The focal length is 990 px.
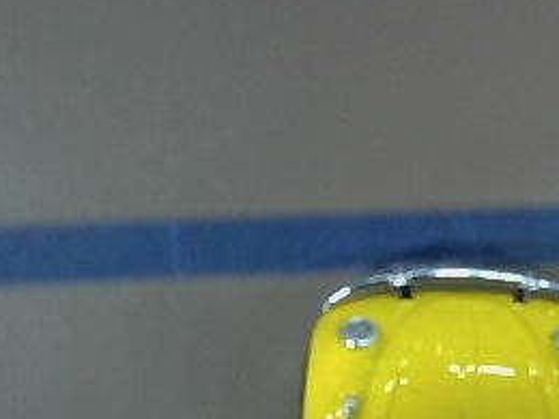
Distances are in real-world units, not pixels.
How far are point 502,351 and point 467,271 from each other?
0.063ft

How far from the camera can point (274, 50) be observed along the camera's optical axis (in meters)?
0.16

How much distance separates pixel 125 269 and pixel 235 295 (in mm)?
18

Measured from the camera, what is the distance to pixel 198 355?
165mm

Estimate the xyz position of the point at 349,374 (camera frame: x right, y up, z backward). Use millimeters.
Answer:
(11, -25, -149)

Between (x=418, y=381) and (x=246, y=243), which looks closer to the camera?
(x=418, y=381)

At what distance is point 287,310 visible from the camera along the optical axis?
6.45 inches

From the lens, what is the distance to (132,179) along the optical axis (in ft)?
0.53

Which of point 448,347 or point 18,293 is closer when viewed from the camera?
point 448,347

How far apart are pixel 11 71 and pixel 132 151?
0.02 m

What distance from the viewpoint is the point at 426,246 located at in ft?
0.53

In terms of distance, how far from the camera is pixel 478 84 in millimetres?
155

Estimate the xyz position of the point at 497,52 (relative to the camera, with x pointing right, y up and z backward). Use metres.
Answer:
(0.034, 0.025, -0.155)

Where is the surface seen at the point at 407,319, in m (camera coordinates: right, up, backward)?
(0.019, -0.016, -0.147)

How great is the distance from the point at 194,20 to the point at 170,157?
22mm

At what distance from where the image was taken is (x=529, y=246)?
0.16m

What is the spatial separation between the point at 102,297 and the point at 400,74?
60mm

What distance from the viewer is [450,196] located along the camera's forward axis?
159 mm

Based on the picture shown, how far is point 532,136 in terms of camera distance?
0.511 ft

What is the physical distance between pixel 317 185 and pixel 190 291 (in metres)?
0.03
